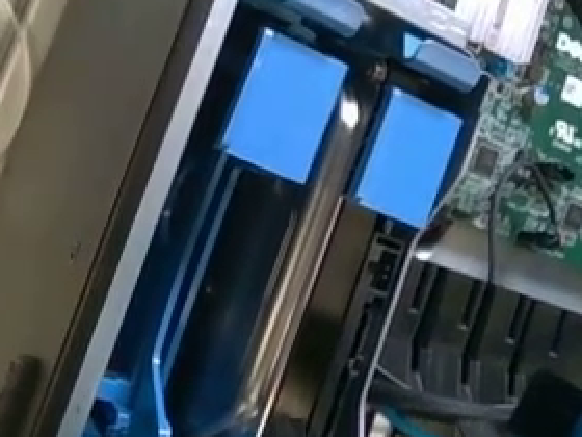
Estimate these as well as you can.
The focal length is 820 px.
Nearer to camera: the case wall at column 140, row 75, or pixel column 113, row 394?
The case wall at column 140, row 75, it seems.
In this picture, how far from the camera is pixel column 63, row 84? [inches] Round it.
Roughly 9 inches.
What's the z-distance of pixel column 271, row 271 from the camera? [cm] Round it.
Approximately 18 centimeters.
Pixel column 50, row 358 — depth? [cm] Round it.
It's 15 centimeters away.
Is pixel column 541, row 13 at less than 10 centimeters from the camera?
no
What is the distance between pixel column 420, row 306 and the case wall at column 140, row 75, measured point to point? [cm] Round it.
Best guess: 14 centimeters.
